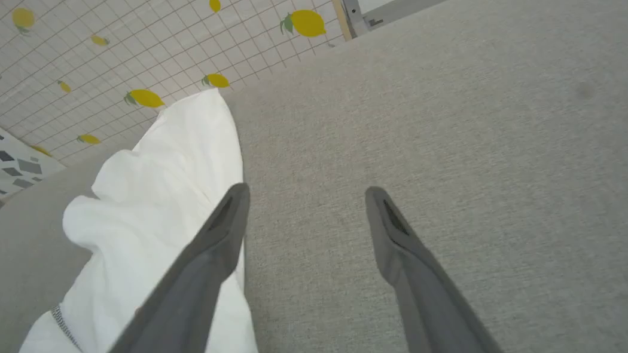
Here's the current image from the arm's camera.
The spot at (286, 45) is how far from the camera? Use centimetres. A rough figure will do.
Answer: 86
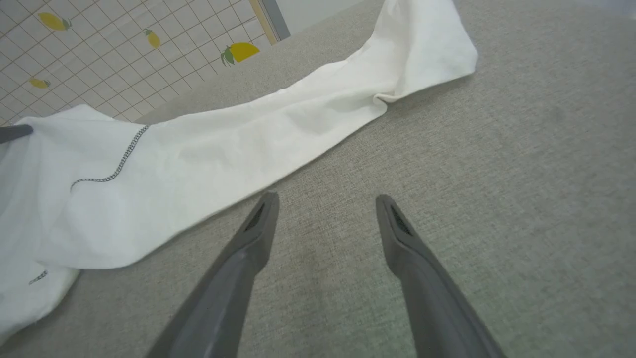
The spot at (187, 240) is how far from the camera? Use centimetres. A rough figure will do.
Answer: 16
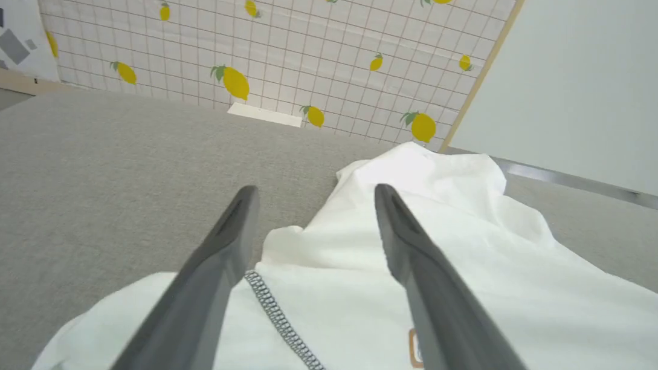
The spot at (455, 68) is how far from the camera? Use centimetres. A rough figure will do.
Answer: 81
